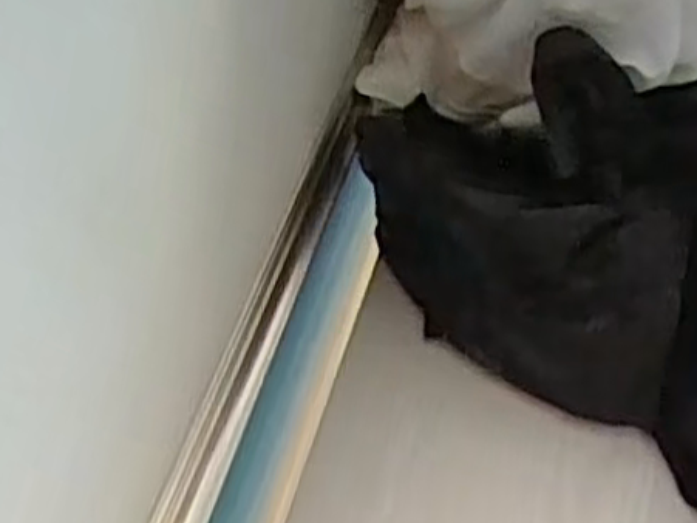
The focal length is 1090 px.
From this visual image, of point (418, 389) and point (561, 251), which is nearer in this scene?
point (561, 251)

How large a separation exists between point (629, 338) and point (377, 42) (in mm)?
275

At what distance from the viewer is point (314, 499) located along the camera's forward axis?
0.677m

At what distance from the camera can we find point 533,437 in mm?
684

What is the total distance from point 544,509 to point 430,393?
10.7cm

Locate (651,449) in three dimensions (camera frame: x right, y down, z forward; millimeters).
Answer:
(190, 118, 674)

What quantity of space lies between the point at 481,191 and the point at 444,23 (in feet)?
0.413

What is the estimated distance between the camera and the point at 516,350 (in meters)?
0.683

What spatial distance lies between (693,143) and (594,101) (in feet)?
0.223

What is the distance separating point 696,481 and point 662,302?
0.372 ft

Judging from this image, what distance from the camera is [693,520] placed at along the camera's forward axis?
652mm

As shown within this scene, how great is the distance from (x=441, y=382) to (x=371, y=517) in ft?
0.336

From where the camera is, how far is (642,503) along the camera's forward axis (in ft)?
2.159

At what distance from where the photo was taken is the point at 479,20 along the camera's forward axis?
691 mm

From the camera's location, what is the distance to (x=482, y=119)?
2.447ft

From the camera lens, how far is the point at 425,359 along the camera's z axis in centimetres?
73.5

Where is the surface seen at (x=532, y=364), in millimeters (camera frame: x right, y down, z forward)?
(117, 65, 686)

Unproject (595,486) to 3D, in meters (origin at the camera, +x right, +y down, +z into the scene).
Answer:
(0.152, 0.139, 0.665)

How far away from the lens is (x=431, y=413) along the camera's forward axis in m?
0.702
